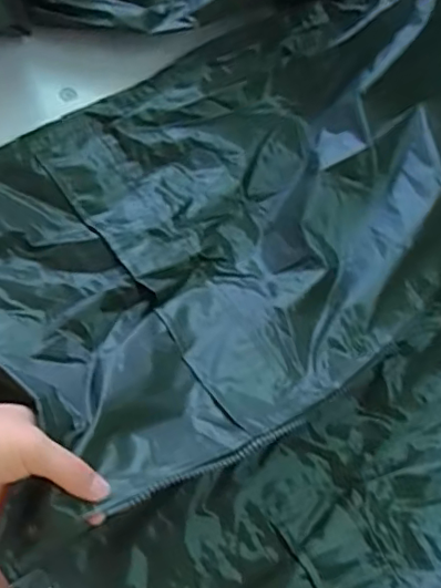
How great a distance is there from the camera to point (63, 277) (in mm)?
500

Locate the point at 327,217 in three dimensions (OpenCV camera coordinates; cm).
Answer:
(8.4, -6.1, 51.3)

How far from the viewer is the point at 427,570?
46.8cm

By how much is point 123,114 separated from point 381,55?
225mm

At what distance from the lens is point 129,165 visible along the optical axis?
54.0cm

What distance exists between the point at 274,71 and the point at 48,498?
0.418 metres

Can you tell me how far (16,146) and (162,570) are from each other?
0.350 meters

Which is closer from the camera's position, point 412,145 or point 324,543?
point 324,543

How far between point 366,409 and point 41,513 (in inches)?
10.07

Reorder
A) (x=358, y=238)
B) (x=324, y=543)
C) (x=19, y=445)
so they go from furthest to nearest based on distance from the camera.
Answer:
(x=358, y=238) → (x=324, y=543) → (x=19, y=445)

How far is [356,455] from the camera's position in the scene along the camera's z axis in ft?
1.597

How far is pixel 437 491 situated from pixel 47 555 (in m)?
0.291

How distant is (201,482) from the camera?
461 millimetres

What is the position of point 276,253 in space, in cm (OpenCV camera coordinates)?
(4.5, -3.4, 52.7)

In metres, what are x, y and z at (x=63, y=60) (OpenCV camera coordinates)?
(-0.144, -0.212, 0.568)

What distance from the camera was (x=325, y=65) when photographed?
0.570 meters

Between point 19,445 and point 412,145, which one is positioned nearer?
point 19,445

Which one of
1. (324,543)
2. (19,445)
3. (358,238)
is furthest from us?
(358,238)

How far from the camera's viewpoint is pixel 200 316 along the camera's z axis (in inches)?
19.31

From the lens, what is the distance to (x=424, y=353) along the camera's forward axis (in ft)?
1.722

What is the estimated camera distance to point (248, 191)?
0.551 m

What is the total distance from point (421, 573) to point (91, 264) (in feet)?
1.117
